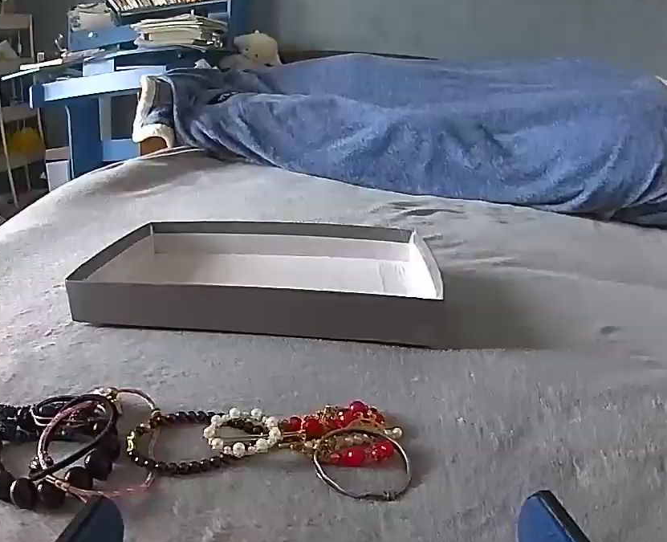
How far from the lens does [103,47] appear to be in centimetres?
176.9

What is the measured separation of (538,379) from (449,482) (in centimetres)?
13.6

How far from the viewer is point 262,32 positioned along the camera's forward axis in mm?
1837

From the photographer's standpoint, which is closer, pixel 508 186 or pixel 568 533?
pixel 568 533

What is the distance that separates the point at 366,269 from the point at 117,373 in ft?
0.897

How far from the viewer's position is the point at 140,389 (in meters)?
0.287

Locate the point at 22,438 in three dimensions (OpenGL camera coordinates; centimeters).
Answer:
(-17.7, -8.7, -22.7)

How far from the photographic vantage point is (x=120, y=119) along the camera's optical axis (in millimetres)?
2046

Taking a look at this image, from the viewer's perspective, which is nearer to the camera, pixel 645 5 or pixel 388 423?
pixel 388 423

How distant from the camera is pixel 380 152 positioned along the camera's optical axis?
1.093 m

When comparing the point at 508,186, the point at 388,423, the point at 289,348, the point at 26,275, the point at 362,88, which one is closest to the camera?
the point at 388,423

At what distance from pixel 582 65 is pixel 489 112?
39.2cm

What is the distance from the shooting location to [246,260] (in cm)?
51.1

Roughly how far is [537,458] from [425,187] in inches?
34.59

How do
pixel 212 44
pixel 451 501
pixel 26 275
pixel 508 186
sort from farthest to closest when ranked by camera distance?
pixel 212 44 > pixel 508 186 > pixel 26 275 > pixel 451 501

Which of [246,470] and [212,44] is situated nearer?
[246,470]

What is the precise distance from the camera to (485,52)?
1.729 metres

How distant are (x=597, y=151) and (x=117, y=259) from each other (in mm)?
946

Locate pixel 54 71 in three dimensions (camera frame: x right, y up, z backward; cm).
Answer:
(-102.4, 81.0, -155.6)

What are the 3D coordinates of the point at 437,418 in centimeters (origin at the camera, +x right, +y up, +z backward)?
(6.1, -8.5, -27.7)

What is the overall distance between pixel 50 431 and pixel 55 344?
13.6 centimetres

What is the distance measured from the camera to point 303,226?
514 mm

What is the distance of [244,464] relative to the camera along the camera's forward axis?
0.229 meters
